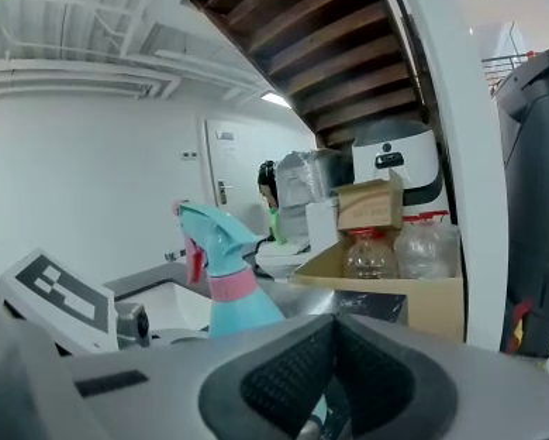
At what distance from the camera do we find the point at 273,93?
9.598ft

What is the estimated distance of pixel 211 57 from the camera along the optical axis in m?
2.267

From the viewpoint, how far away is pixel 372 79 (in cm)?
155.1

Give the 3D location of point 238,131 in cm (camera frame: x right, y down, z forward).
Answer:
(-60.3, -135.4, 327.5)

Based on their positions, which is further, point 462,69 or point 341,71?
point 341,71

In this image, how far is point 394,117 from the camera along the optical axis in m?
1.863

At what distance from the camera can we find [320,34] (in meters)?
1.358

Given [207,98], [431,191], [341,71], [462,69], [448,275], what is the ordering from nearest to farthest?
[462,69], [448,275], [431,191], [341,71], [207,98]

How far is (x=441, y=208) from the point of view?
3.033ft

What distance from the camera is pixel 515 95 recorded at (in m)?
0.279

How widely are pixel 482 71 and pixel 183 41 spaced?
268.4cm

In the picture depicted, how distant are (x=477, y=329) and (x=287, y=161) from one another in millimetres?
1600

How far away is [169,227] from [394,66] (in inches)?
114.60

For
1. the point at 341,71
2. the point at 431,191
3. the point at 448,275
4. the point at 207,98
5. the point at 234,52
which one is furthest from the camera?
the point at 207,98

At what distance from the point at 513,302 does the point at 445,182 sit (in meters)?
0.905

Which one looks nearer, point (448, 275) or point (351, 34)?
point (448, 275)

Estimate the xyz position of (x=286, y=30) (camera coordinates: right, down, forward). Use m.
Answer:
(-0.009, -1.518, 1.391)

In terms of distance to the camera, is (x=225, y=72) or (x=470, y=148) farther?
(x=225, y=72)

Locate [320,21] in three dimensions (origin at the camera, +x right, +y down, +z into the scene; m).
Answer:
(0.246, -1.570, 1.286)

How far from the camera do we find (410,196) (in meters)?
0.974

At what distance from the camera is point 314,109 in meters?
2.076

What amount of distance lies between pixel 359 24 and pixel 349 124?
46.42 inches

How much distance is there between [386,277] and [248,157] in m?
2.989
